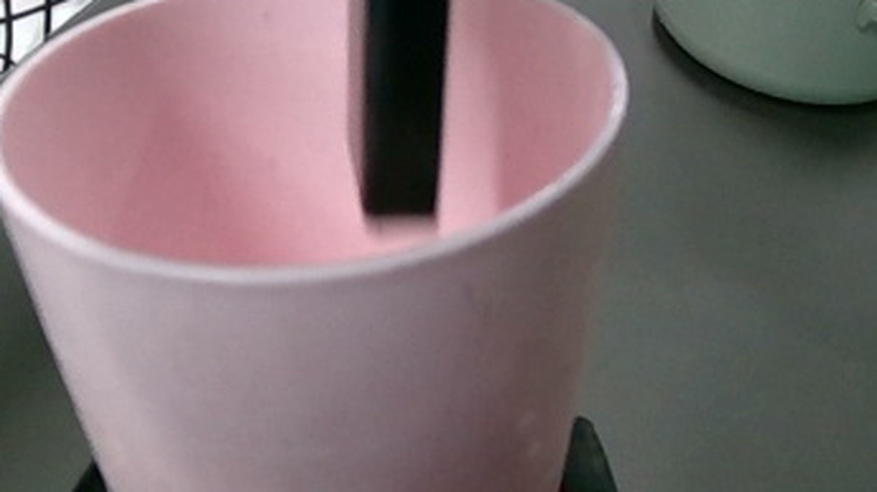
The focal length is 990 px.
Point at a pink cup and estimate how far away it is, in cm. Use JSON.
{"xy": [322, 378], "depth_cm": 8.1}
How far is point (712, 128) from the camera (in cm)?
77.9
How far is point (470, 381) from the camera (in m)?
0.09
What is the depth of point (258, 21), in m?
0.13
